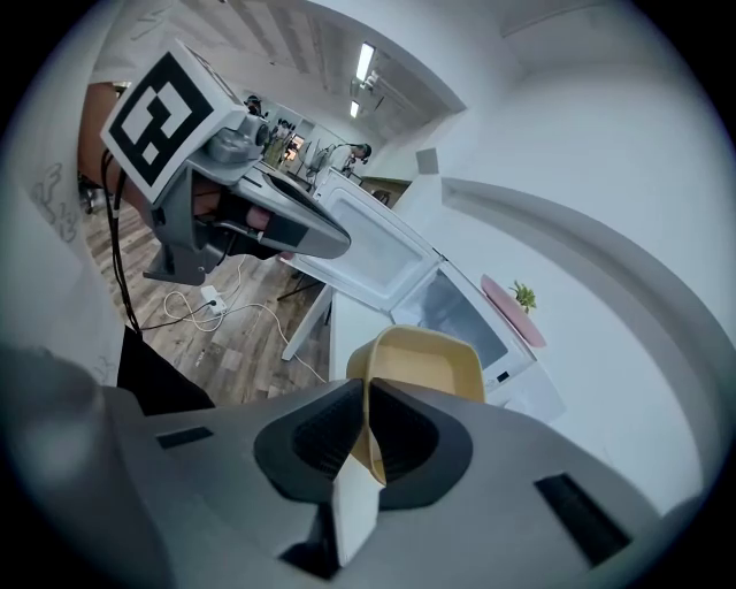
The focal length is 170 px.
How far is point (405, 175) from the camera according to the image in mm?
2011

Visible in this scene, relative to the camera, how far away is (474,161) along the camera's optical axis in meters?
0.895

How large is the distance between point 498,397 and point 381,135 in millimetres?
5904

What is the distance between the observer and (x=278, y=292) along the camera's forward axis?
4.516 feet

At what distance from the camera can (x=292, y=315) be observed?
1.299 metres

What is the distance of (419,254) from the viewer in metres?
0.445

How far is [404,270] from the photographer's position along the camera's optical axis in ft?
1.580

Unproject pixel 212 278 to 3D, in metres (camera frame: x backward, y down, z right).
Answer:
(-1.021, -0.094, -1.124)

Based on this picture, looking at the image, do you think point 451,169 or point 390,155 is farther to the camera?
point 390,155

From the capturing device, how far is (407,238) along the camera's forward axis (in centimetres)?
41.3

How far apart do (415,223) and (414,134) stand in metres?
2.846

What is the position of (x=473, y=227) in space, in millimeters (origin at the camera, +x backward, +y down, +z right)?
(-937, -400, 664)

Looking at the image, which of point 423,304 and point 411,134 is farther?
point 411,134

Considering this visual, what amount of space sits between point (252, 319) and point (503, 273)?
4.885ft

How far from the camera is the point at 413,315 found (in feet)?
1.907

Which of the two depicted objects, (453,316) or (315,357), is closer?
(453,316)

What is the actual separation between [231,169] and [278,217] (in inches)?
1.70
